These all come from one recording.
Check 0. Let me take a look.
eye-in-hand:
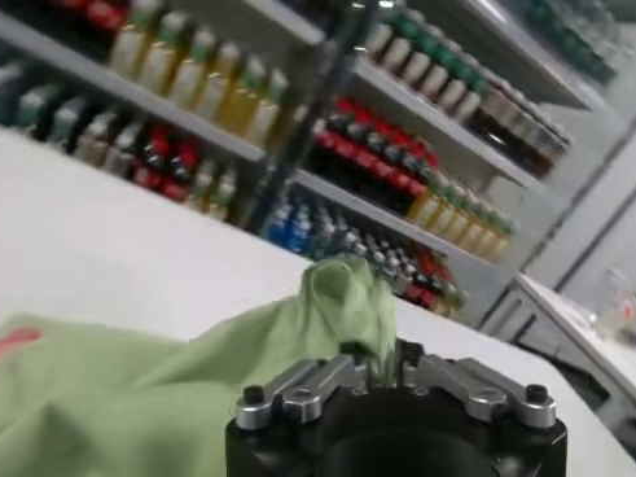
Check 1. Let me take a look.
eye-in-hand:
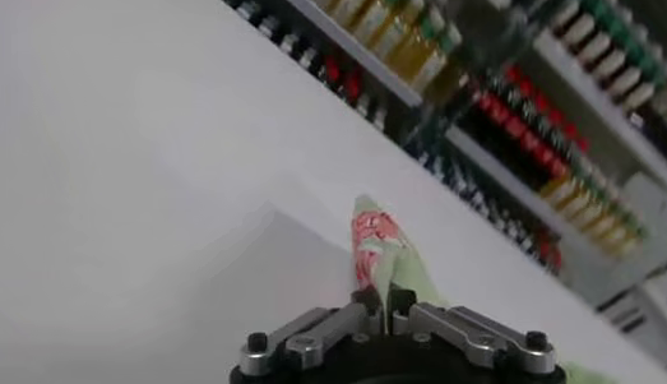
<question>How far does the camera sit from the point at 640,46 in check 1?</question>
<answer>around 115.3 centimeters</answer>
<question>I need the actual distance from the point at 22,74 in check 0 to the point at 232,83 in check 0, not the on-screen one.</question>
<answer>around 52.7 centimeters</answer>
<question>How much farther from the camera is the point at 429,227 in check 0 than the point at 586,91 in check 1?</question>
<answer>30.1 centimeters</answer>
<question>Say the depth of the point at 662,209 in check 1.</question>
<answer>around 148.4 centimeters</answer>
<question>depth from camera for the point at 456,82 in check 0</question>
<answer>around 128.5 centimeters</answer>
